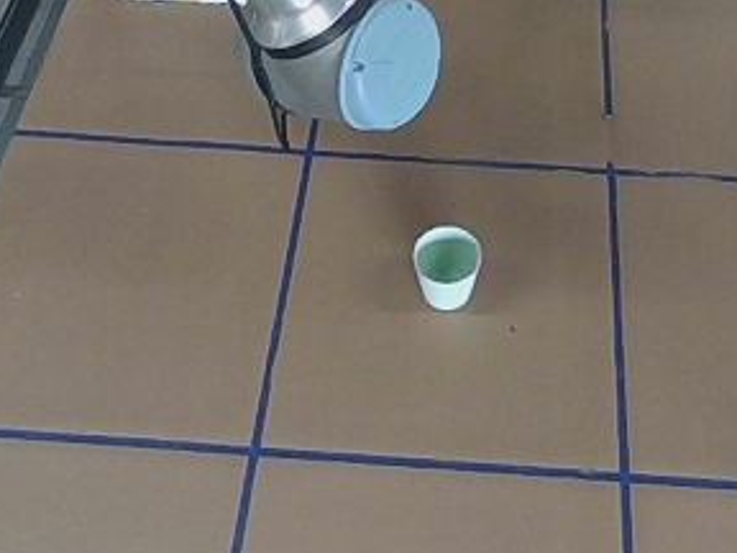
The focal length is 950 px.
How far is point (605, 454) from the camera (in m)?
1.023
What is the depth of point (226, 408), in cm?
105.0
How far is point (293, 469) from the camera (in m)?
1.008
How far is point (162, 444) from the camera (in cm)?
102.6
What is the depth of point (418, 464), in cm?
101.4
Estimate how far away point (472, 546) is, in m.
0.964
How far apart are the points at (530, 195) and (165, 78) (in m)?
0.541
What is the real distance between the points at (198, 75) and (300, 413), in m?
0.527
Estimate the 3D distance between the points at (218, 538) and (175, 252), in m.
0.355
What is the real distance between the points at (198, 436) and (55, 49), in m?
0.633
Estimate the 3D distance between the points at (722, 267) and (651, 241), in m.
0.090
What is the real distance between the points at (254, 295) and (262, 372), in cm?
10.0
